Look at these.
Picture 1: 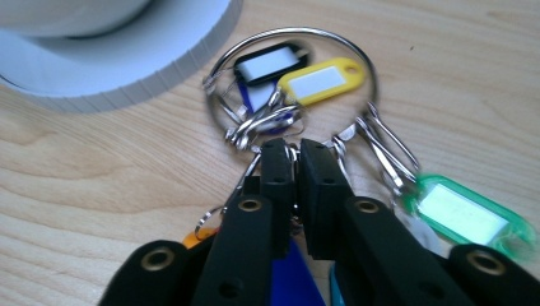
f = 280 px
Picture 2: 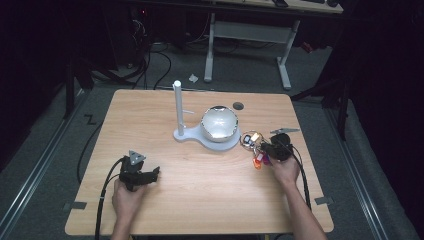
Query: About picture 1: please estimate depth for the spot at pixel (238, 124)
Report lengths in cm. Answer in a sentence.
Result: The spot at pixel (238, 124) is at a depth of 14.3 cm.
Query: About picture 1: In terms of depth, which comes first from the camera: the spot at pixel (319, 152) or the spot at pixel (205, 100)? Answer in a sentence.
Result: Looking at the spot at pixel (319, 152) and the spot at pixel (205, 100), the camera sits closer to the spot at pixel (319, 152).
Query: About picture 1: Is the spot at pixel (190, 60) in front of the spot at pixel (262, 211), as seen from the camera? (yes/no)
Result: no
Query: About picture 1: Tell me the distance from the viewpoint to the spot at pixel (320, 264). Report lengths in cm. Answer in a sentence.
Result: The range from the camera to the spot at pixel (320, 264) is 11.0 cm.
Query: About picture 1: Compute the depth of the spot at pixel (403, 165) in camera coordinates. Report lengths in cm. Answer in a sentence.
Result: In camera coordinates, the spot at pixel (403, 165) has a depth of 12.8 cm.
